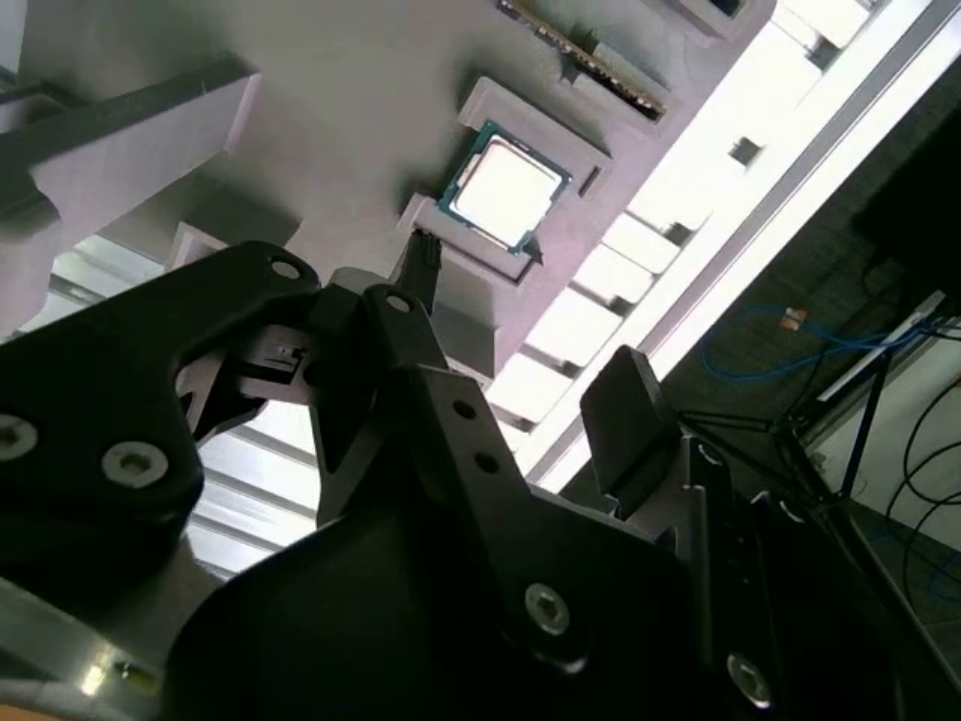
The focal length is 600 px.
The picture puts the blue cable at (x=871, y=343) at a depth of 122.9 centimeters.
